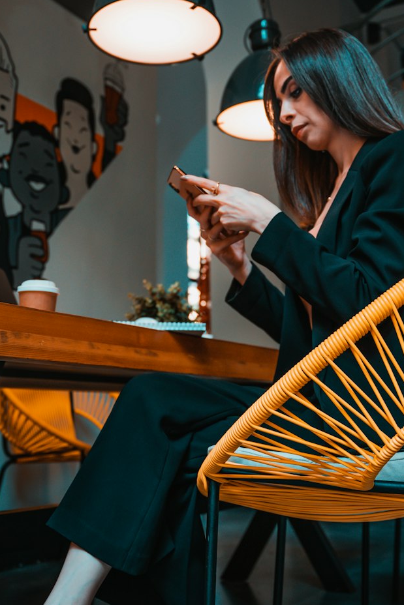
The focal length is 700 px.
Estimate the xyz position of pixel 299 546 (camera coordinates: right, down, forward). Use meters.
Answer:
(0.42, 1.04, 2.93)

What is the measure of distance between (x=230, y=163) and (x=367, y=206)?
4.19m

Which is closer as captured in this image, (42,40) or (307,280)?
(307,280)

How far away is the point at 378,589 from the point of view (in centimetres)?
209

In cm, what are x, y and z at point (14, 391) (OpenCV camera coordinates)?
(-87, 42, 328)

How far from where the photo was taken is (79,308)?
398 centimetres

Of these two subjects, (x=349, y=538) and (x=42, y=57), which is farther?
(x=42, y=57)

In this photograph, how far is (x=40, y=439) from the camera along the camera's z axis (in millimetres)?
3077

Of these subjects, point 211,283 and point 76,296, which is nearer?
point 76,296

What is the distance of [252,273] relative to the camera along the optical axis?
1353 millimetres

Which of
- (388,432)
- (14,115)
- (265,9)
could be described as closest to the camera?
(388,432)

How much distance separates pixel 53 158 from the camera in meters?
3.87

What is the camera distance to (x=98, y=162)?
13.9 ft

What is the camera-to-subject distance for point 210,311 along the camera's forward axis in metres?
5.11

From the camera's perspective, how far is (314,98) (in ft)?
4.02

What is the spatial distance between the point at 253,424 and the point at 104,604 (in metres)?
1.46

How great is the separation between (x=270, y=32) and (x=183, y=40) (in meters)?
0.86

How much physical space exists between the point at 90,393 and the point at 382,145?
322 centimetres

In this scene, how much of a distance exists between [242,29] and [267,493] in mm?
4777

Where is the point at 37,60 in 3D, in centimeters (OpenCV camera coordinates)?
(-90, -132, 386)

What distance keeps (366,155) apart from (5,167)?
110 inches

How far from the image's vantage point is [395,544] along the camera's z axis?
1991mm

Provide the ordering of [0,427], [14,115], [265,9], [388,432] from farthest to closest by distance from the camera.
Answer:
[265,9], [14,115], [0,427], [388,432]
